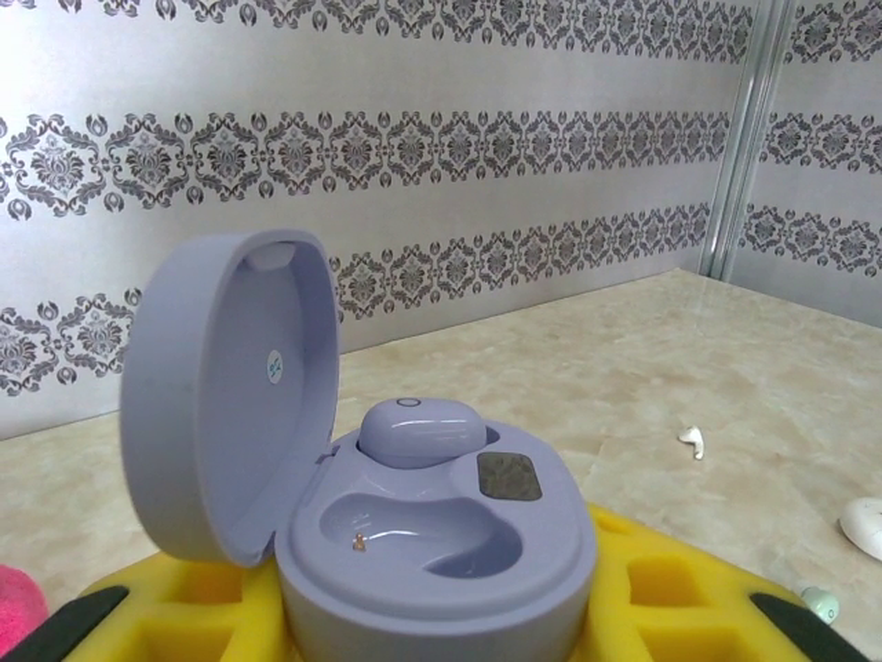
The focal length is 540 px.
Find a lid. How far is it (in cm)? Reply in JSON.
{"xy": [230, 373], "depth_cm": 7.4}
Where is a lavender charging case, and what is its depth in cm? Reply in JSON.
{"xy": [443, 562], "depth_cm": 6.9}
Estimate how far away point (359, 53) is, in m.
0.475
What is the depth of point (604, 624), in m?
0.060
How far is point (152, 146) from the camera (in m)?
0.411
